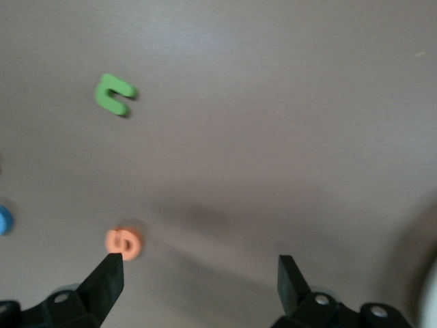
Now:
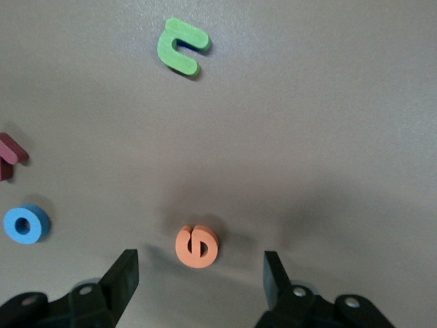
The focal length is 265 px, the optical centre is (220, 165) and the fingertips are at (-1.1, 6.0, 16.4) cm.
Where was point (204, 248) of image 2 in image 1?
[129, 243]
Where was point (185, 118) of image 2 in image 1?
[117, 145]
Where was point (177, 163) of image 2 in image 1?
[111, 179]
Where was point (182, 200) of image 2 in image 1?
[114, 207]
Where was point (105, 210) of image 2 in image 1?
[56, 212]
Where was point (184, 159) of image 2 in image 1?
[117, 176]
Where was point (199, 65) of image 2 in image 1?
[128, 108]
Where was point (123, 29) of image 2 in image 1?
[69, 79]
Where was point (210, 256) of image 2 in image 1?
[132, 250]
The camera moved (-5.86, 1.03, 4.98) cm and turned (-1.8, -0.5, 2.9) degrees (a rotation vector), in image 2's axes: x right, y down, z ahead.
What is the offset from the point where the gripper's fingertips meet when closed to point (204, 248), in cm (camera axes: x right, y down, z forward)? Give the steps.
Same point in image 1: (129, 243)
Lens distortion: small
Corrected for the turn = (129, 243) rotated by (1.8, 0.5, -2.9) degrees = (136, 238)
Shift in x = 136 − 204 = -68 px
Pixels from centre = 136 − 220 = -84 px
Depth = (focal length × move right − pixels from centre × move ahead) / shift = (265 × (-5.86) − (-84) × 4.98) / (-68) = (-1552.9 − (-418.32)) / (-68) = -1134.58 / (-68) = 16.7 cm
Right of the camera = (x − centre x) × depth / focal length = (204 − 220) × 16.7 / 265 = -1.0 cm
Down from the camera = (y − centre y) × depth / focal length = (248 − 165) × 16.7 / 265 = 5.2 cm
From the fingertips = (right, down, depth) − fingertips = (-1.0, 5.2, 16.7) − (-1.1, 6.0, 16.4) = (0.1, -0.8, 0.3) cm
Is that point where the fingertips would close? yes
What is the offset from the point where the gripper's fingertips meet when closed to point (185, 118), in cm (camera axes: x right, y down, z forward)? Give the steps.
Same point in image 1: (117, 145)
Lens distortion: small
Corrected for the turn = (117, 145) rotated by (1.8, 0.5, -2.9) degrees = (118, 142)
Shift in x = 118 − 185 = -67 px
Pixels from centre = 118 − 220 = -102 px
Depth = (focal length × move right − pixels from centre × move ahead) / shift = (265 × (-5.86) − (-102) × 4.98) / (-67) = (-1552.9 − (-507.96)) / (-67) = -1044.94 / (-67) = 15.6 cm
Right of the camera = (x − centre x) × depth / focal length = (185 − 220) × 15.6 / 265 = -2.1 cm
Down from the camera = (y − centre y) × depth / focal length = (118 − 165) × 15.6 / 265 = -2.8 cm
From the fingertips = (right, down, depth) − fingertips = (-2.1, -2.8, 15.6) − (-1.1, 6.0, 16.4) = (-1.0, -8.8, -0.8) cm
Is that point where the fingertips would close? no
